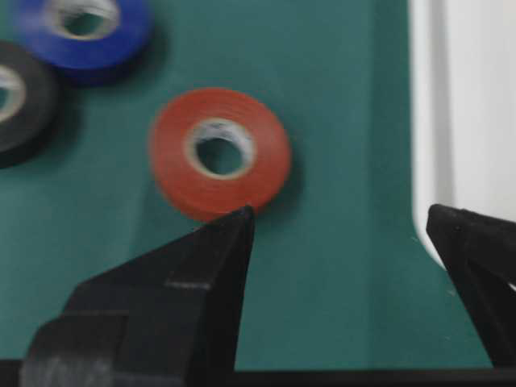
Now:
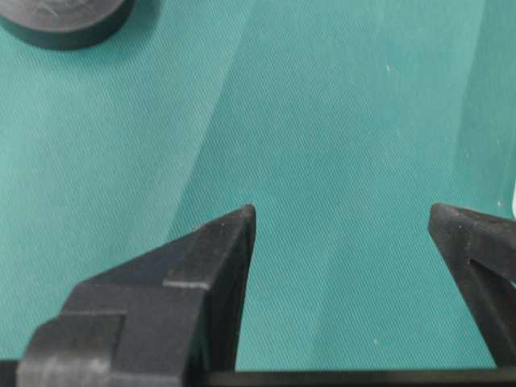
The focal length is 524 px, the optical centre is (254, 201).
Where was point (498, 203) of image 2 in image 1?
[413, 239]
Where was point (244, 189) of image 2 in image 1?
hidden
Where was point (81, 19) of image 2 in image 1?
[12, 140]
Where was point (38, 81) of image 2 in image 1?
out of view
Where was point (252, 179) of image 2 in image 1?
hidden
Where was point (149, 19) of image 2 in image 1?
[76, 129]
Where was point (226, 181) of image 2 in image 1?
hidden
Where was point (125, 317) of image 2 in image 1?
on the gripper
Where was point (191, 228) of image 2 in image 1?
hidden
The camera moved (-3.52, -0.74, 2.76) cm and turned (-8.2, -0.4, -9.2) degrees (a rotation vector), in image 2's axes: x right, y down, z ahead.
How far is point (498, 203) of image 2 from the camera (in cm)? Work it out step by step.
In image 1: (413, 239)
Lens distortion: small
Corrected for the turn = (413, 239) rotated by (8.2, 0.4, 9.2) degrees = (414, 189)
Shift in x = 414 - 498 = -84 px
Pixels from centre = 414 - 254 = 160 px
Depth = (focal length · move right - pixels from centre · move ahead) / shift = (524 · (-3.52) - 160 · 2.76) / (-84) = (-1844.48 - 441.6) / (-84) = -2286.08 / (-84) = 27.2 cm
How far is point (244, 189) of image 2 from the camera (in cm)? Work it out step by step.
In image 1: hidden, so can't triangulate
Estimated depth ≈ 24.9 cm
